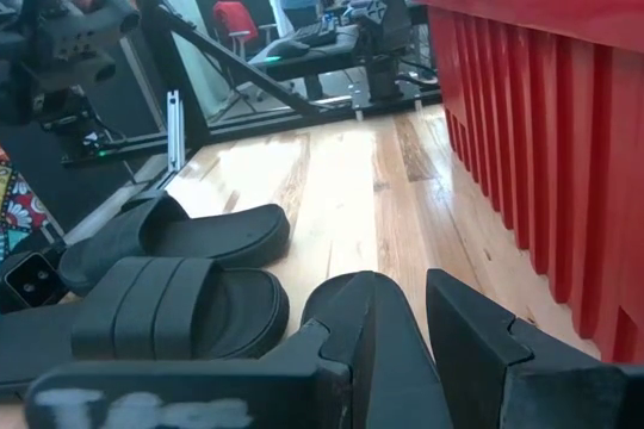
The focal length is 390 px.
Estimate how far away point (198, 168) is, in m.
0.638
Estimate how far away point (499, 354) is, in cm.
6.2
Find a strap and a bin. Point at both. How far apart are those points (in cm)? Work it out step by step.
Strap: at (187, 291), depth ≈ 27.6 cm
Bin: at (593, 85), depth ≈ 15.2 cm
Offset across the image ≈ 24.1 cm
Depth offset = 27.6 - 15.2 = 12.4 cm
Straight-line distance = √(offset across the image² + depth offset²) = √(24.1² + 12.4²) = 27.1 cm
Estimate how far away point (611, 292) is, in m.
0.187
